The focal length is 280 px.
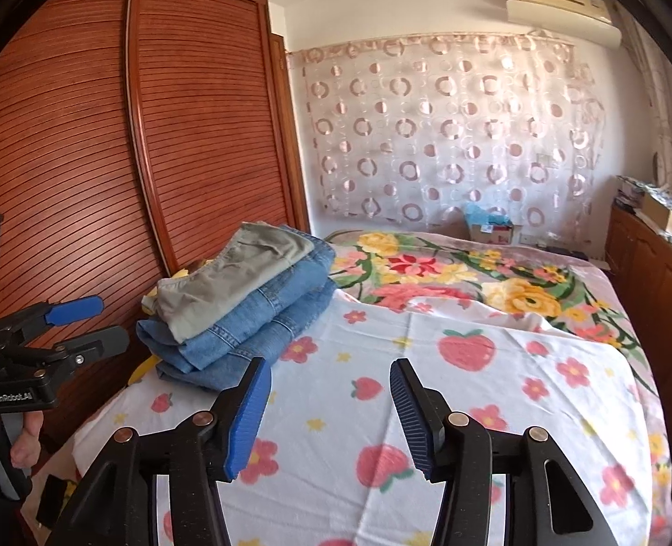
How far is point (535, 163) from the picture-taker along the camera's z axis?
1.493m

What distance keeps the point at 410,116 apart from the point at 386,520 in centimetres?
209.9

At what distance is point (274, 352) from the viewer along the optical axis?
0.375 metres

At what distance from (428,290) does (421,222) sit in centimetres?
121.5

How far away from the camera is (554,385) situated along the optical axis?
265 mm

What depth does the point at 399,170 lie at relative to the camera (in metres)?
1.972

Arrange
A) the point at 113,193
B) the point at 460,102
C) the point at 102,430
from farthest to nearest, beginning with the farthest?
the point at 460,102
the point at 113,193
the point at 102,430

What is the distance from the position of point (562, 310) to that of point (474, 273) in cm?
38.5

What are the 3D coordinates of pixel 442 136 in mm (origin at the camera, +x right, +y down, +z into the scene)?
(717, -933, 1729)

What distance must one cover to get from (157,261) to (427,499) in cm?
91.2

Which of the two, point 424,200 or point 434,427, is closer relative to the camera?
point 434,427

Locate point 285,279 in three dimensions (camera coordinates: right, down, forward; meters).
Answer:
(-0.073, 0.009, 0.417)

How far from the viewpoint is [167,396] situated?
1.071 ft

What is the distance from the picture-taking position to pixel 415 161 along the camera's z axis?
189.6cm

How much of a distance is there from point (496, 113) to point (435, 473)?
2.076 m

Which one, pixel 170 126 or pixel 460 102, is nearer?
pixel 170 126

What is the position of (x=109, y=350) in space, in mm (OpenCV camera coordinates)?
(-156, 49, 150)

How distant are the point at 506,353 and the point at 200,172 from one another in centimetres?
100.5

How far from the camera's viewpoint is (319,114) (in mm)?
2030

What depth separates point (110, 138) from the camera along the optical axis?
1.881ft

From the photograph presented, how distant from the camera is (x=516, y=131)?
147.0 cm

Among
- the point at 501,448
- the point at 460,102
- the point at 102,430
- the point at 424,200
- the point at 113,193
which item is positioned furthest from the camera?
the point at 424,200

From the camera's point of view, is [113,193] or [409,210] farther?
[409,210]
